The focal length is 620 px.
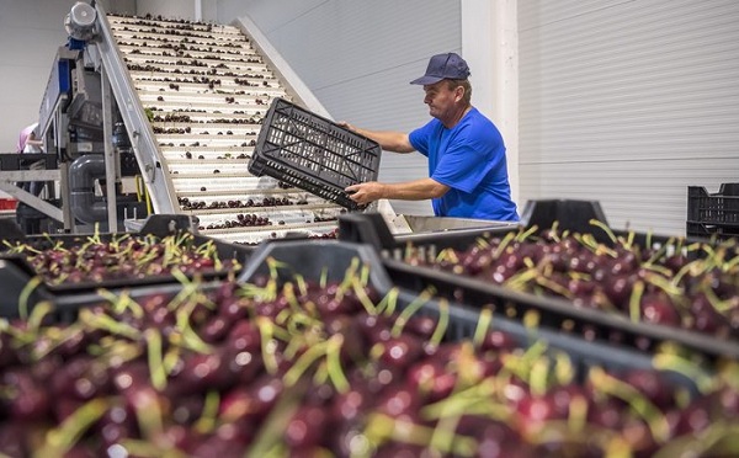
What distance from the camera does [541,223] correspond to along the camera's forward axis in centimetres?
202

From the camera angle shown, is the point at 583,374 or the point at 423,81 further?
the point at 423,81

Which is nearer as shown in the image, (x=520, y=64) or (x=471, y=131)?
(x=471, y=131)

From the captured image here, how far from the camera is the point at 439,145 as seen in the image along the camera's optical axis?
3721 millimetres

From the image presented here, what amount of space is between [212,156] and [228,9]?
7071 mm

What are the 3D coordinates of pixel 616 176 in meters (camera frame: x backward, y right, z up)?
(-4.08, 1.62, 0.34)

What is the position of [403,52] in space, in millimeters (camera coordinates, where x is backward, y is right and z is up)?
(-6145, 335, 1750)

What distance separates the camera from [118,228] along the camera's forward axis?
5641 millimetres

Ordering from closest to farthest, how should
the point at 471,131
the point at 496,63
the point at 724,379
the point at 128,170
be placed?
the point at 724,379
the point at 471,131
the point at 496,63
the point at 128,170

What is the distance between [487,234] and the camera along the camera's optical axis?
1.97 metres

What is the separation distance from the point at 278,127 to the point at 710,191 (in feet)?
8.35

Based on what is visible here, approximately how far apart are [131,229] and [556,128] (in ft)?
9.84

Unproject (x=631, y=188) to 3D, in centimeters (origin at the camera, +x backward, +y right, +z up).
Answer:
(-398, 168, 26)

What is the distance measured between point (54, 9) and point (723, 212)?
1491cm

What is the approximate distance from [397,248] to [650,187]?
274 centimetres

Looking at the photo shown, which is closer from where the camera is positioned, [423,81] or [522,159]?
[423,81]

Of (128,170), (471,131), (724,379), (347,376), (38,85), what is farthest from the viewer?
(38,85)

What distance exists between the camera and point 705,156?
351cm

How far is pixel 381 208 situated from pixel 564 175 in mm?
1351

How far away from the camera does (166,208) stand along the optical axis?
4.27 m

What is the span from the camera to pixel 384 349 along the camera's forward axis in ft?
3.09

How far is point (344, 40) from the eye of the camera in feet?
23.7

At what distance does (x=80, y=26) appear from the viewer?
5145mm
